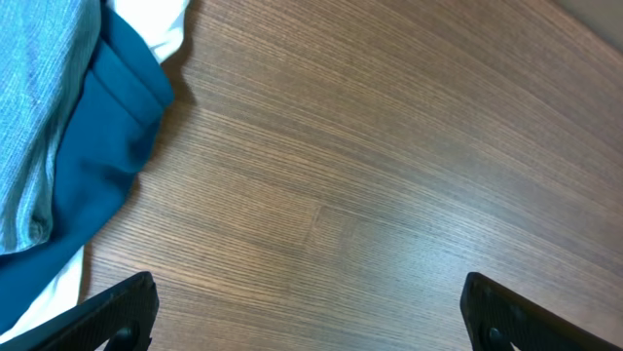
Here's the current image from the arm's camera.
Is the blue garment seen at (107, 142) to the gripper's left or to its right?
left
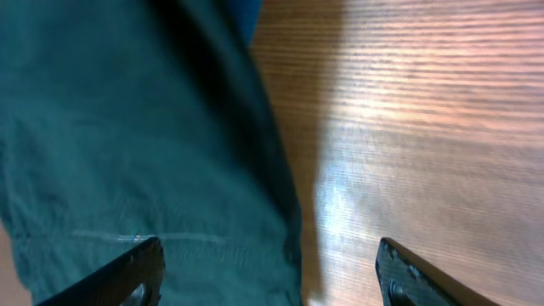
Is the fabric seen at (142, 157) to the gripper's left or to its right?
left
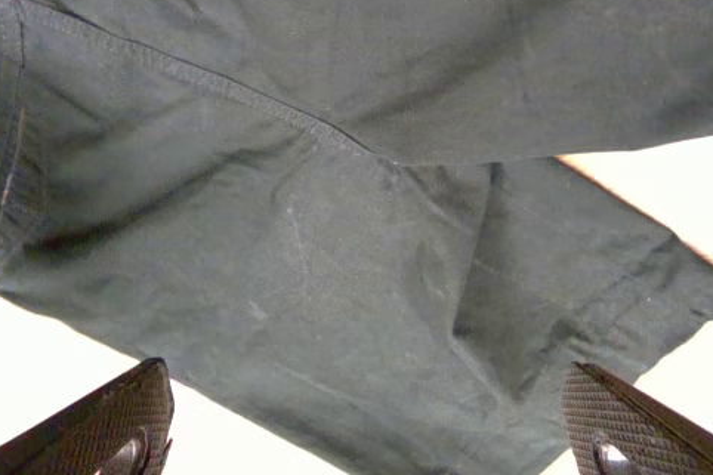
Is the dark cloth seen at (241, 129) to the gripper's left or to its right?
left
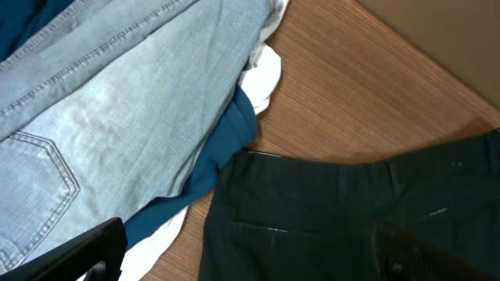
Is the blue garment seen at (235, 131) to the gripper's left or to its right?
left
